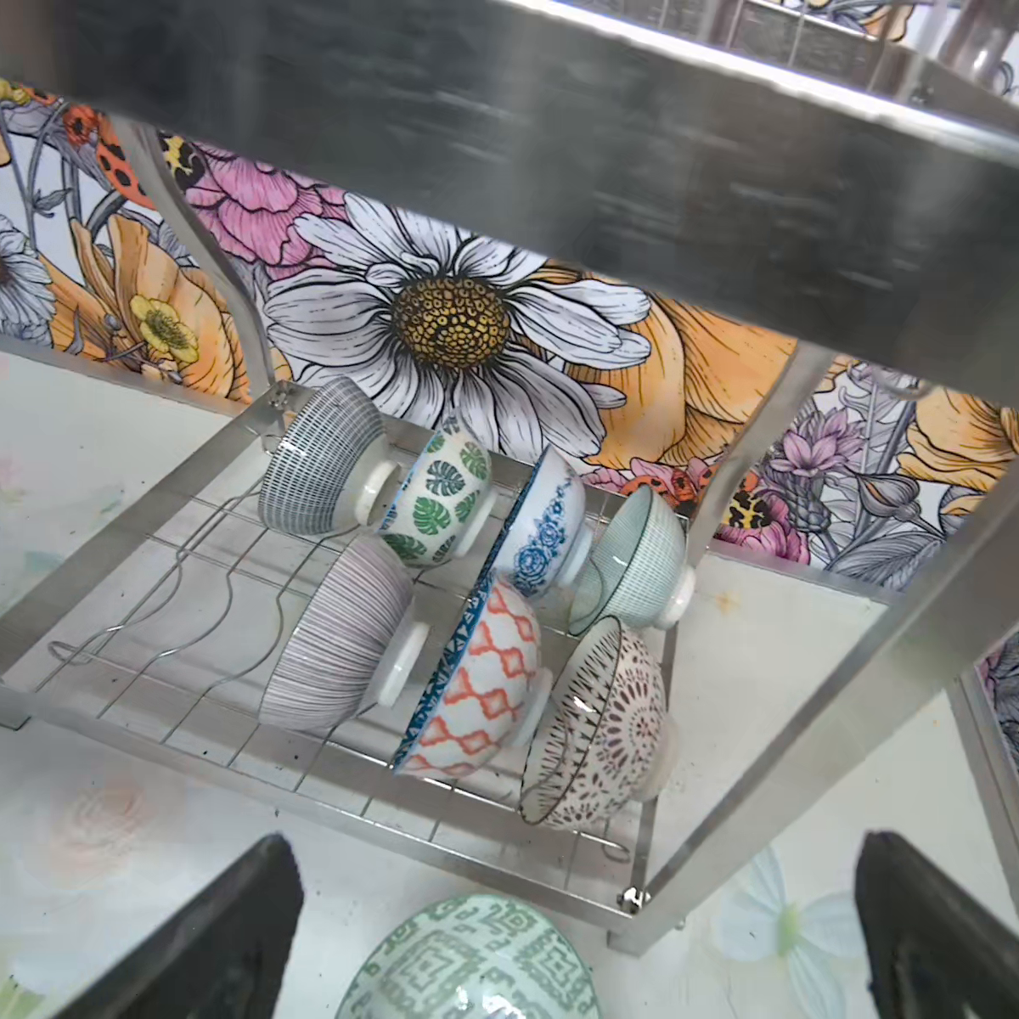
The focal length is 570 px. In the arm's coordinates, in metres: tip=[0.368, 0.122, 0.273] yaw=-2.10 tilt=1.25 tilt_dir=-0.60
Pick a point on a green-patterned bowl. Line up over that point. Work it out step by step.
Green-patterned bowl: at (476, 961)
Going straight down, the gripper lands: below the image
Gap right in the image ≈ 0.000 m
Gap up in the image ≈ 0.029 m
Image right, in the arm's axes = (cos(yaw), sin(yaw)) = (cos(-2.10), sin(-2.10)) = (-0.505, -0.863)
Image up, in the arm's axes = (-sin(yaw), cos(yaw)) = (0.863, -0.505)
Move = gap right × image right + gap up × image up = 0.000 × (-0.505, -0.863) + 0.029 × (0.863, -0.505) = (0.025, -0.015) m
Goal = tip + move = (0.368, 0.122) + (0.025, -0.015) = (0.393, 0.107) m
Length of the move = √(0.025² + (-0.015)²) = 0.029 m
Lined up already (within 0.02 m)? 0.029 ≥ 0.02, so no
